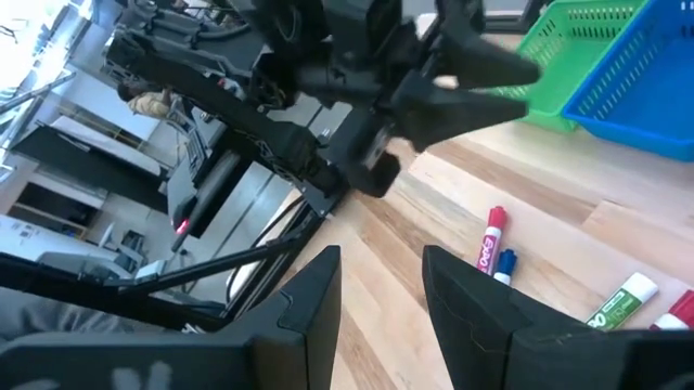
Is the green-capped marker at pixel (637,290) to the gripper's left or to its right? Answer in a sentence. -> To bring the tool in line with the green-capped marker at pixel (637,290), nudge it right.
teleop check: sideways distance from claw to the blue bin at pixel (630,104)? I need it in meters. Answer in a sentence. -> The TCP must translate sideways to align with the blue bin at pixel (630,104), by 0.285 m to the right.
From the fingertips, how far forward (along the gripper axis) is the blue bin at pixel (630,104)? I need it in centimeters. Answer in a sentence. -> The approach depth from the fingertips to the blue bin at pixel (630,104) is about 28.2 cm.
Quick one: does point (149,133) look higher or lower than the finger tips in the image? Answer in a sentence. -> Point (149,133) is higher in the image.
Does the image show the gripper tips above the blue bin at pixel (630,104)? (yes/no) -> No.
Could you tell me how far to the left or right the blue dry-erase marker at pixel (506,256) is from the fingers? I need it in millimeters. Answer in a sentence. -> Taken left-right from the claw, the blue dry-erase marker at pixel (506,256) is located 158 mm to the right.
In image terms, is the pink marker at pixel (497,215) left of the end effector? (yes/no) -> No.
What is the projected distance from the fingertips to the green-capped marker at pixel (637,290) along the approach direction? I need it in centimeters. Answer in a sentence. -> Looking down the gripper's axis, the fingertips are behind the green-capped marker at pixel (637,290) by 14.3 cm.
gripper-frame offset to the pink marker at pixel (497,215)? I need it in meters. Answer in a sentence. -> Move the gripper 0.160 m to the right, 0.107 m down and 0.277 m forward.
